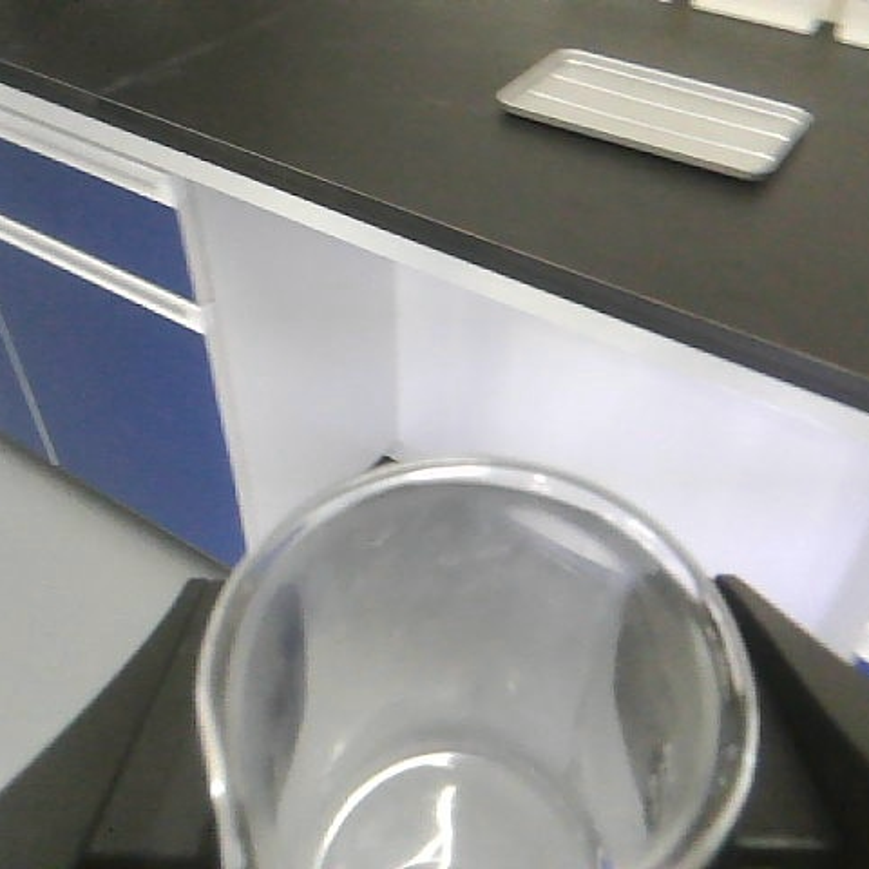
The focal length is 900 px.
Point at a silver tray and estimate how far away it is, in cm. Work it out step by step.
Position in the image: (737, 134)
Edge pixels: (519, 76), (789, 147)
Apparent size = sqrt((789 - 519)**2 + (147 - 76)**2) = 279 px
Real size ~ 25.4 cm
Distance = focal length * real size / apparent size = 900 * 25.4 / 279 = 81.9 cm
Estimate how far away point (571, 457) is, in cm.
124.9
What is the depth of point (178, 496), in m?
1.169
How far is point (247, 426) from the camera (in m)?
1.038
